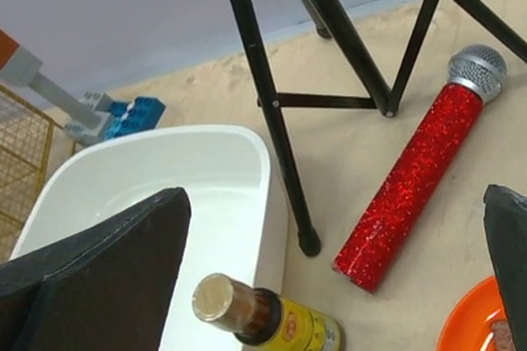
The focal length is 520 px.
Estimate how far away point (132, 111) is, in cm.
59.5
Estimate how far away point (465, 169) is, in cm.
44.0
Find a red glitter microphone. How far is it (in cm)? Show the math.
Pixel: (367, 256)
Endpoints: (349, 277), (492, 49)
Apparent span = sqrt((492 - 349)^2 + (277 - 49)^2) = 269 px
Real span ≈ 22.0 cm
Distance from the camera = focal length * real span / apparent span = 520 * 22.0 / 269 = 42.5 cm
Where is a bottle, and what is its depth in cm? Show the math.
Pixel: (272, 325)
Endpoints: (256, 349), (279, 295)
Apparent span = sqrt((279 - 256)^2 + (349 - 295)^2) = 59 px
Real span ≈ 3.5 cm
Distance from the camera = focal length * real span / apparent span = 520 * 3.5 / 59 = 30.8 cm
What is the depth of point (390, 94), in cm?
46.0
